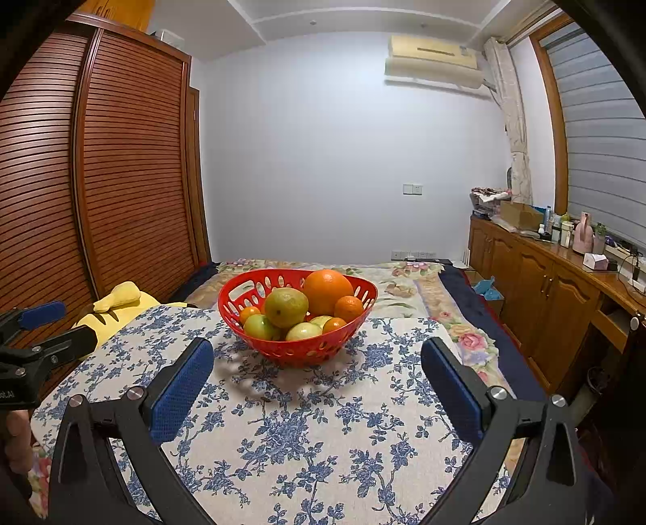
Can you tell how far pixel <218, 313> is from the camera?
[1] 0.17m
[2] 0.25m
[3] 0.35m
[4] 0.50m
4
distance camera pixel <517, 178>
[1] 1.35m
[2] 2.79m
1
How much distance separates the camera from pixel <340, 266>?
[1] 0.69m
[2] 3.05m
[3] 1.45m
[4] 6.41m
3
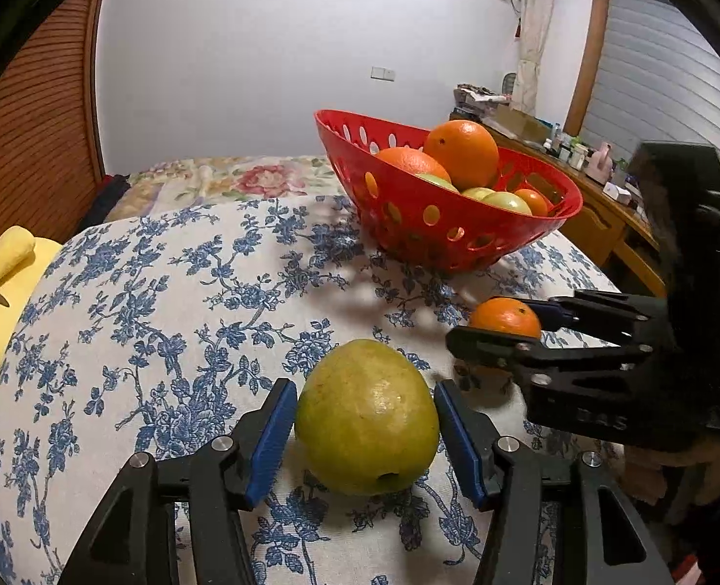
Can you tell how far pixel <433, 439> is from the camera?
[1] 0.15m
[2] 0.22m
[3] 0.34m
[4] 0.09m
4
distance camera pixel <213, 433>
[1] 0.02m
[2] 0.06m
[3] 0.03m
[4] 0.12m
4
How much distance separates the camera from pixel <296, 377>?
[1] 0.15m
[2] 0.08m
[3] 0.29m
1
